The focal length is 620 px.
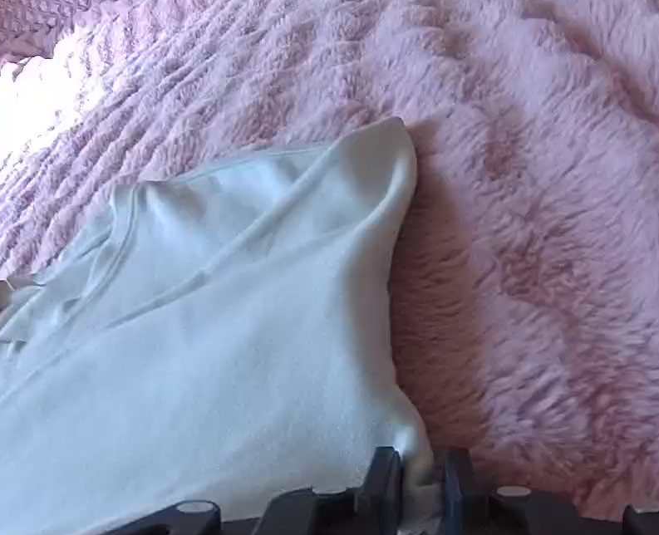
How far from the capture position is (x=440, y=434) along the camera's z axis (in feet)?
0.530

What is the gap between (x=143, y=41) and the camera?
4.220 ft

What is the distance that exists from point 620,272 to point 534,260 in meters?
0.032

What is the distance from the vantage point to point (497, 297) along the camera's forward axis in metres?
0.190

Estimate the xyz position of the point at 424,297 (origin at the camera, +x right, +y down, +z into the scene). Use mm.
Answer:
(32, 10, 209)

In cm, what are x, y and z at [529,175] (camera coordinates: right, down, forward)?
(7.6, -3.6, 22.8)

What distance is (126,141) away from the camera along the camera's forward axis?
0.627 m

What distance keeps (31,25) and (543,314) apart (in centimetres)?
202.4

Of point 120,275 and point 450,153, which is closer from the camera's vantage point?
point 450,153

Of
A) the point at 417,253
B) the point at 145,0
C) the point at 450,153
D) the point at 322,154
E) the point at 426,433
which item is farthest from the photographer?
the point at 145,0

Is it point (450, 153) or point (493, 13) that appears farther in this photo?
point (493, 13)

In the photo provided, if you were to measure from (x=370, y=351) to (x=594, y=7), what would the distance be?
0.836ft

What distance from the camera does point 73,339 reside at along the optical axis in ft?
1.099

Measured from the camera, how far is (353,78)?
0.411 meters

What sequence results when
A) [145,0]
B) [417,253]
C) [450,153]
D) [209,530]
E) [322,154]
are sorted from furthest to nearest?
[145,0] > [322,154] > [450,153] > [417,253] > [209,530]

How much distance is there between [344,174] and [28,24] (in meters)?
1.893

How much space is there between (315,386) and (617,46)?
0.710ft

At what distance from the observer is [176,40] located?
107.0cm

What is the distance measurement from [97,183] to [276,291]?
37.7 centimetres

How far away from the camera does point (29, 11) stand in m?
1.707

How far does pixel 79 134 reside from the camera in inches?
31.85

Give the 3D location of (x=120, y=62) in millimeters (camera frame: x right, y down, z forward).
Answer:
(-464, -447, 1251)

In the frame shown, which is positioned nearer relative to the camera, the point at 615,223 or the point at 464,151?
the point at 615,223
